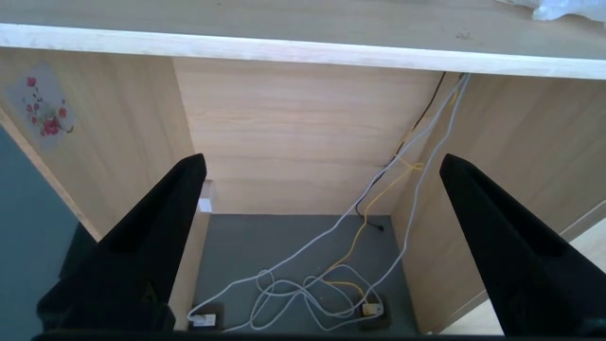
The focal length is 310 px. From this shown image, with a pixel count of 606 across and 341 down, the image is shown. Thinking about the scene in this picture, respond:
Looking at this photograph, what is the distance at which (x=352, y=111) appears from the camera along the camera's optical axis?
0.961 m

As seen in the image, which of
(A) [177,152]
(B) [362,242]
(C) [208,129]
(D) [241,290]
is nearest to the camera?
(A) [177,152]

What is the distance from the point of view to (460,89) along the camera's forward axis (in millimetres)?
867

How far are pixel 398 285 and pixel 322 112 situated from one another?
721 mm

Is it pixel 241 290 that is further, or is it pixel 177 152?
pixel 241 290

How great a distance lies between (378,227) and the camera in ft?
4.358

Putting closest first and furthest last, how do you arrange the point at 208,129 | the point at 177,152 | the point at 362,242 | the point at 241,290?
the point at 177,152 < the point at 208,129 < the point at 241,290 < the point at 362,242

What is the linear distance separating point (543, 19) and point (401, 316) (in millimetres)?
1040

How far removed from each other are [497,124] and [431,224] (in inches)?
15.99

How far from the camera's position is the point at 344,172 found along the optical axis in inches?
45.83

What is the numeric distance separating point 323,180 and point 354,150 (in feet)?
0.598

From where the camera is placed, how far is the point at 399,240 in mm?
1273

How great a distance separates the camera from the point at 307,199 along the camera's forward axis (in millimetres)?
1270

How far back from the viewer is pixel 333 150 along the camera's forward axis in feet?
3.527

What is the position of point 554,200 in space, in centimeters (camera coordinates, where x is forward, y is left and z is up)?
(60.6, -48.7, -4.5)

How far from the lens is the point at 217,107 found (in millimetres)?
915

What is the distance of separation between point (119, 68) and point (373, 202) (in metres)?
1.012

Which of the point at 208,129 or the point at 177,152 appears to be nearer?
the point at 177,152

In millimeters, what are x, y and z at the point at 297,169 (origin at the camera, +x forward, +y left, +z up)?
(1136, 20, 28)

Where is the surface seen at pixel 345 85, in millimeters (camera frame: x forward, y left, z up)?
(894, -119, 260)

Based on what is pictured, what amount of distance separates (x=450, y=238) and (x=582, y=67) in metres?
0.713

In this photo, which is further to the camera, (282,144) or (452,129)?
(282,144)

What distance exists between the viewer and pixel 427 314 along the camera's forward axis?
105.4 centimetres
